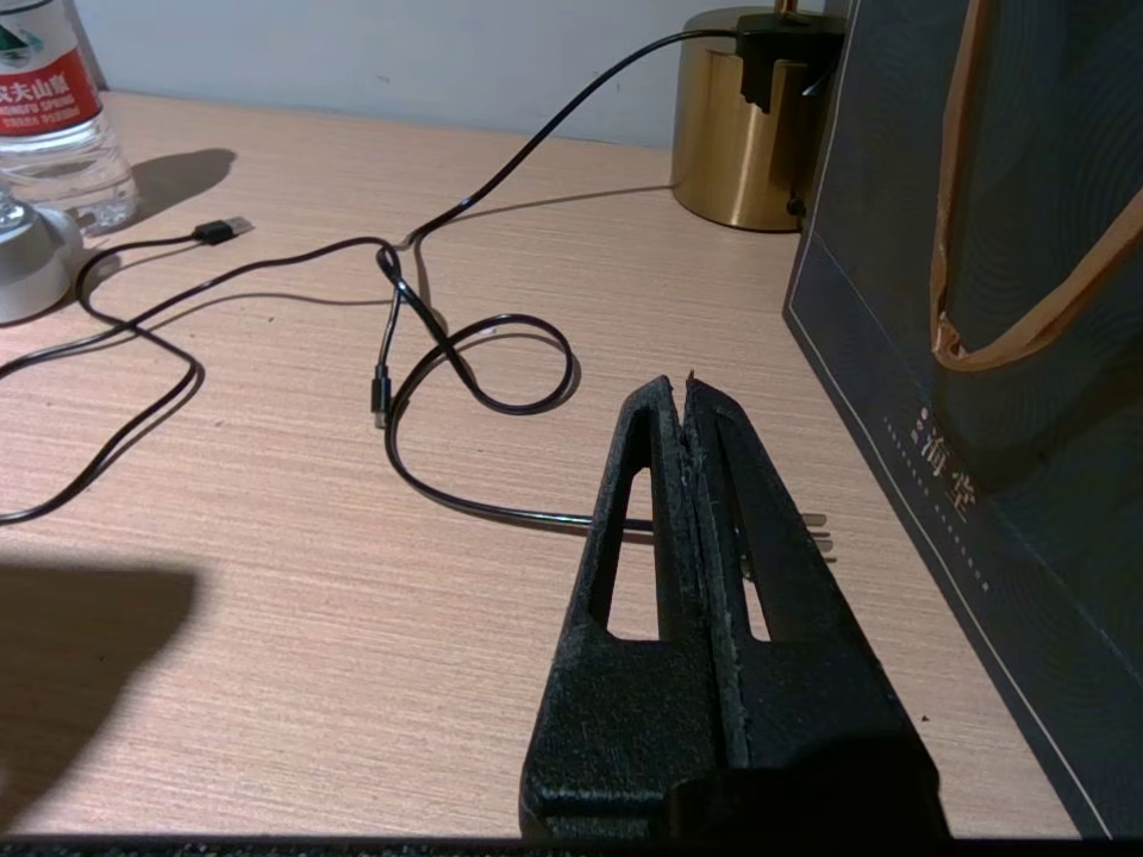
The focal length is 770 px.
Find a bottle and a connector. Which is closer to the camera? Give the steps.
Bottle: at (0, 39), depth ≈ 38.1 cm
Connector: at (212, 233), depth ≈ 44.9 cm
Comparison: 38.1 < 44.9
Closer: bottle
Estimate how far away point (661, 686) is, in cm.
7.5
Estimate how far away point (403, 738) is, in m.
0.241
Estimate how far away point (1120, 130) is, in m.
0.186
